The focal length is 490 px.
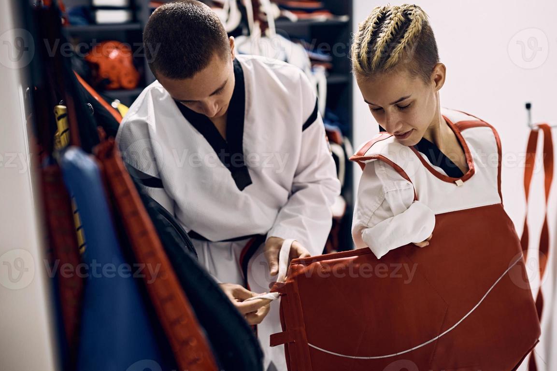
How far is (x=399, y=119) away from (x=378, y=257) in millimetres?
278

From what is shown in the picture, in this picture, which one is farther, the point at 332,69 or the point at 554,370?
the point at 332,69

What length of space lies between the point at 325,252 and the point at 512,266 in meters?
1.47

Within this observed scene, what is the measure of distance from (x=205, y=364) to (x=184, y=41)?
0.67 meters

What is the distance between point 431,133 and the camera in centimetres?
107

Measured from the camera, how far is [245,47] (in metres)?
2.58

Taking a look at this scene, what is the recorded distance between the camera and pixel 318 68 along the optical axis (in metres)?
2.75

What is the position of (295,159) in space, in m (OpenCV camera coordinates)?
(0.05, -0.07, 1.34)

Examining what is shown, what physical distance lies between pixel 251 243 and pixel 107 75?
1.47 metres

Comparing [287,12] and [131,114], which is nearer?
[131,114]

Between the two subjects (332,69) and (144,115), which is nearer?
(144,115)

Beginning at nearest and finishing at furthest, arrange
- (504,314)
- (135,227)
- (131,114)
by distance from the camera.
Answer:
(135,227)
(504,314)
(131,114)

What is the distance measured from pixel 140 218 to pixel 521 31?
141cm

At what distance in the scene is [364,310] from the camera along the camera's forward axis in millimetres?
938

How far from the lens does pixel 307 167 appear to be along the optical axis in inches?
55.0

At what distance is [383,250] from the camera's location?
91 centimetres

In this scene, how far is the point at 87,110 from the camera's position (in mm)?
851

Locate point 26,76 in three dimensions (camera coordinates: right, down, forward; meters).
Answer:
(-0.27, -0.12, 0.53)

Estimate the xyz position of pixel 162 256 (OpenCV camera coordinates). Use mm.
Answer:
(-146, 90, 630)

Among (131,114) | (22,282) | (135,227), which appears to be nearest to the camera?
(22,282)

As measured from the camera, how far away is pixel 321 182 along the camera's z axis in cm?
140

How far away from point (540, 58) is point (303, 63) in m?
1.42

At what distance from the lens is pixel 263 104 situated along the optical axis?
4.27 ft
